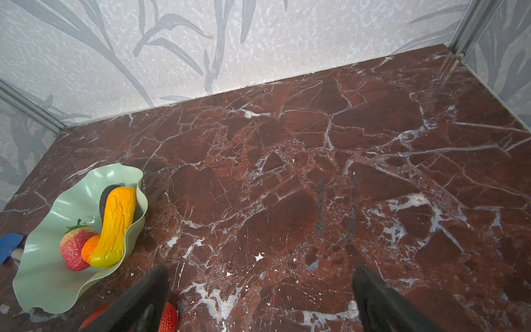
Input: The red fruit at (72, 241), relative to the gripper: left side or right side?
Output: Left.
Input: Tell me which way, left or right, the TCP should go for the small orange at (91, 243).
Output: Left.
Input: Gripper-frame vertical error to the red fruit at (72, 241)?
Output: Down: 16.1 centimetres.
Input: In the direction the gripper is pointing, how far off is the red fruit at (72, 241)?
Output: 17.2 centimetres.
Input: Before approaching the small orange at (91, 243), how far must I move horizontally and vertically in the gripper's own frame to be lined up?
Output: Left: 26.9 centimetres, then down: 15.4 centimetres.
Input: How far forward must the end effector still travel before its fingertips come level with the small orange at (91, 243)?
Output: 16.1 centimetres.
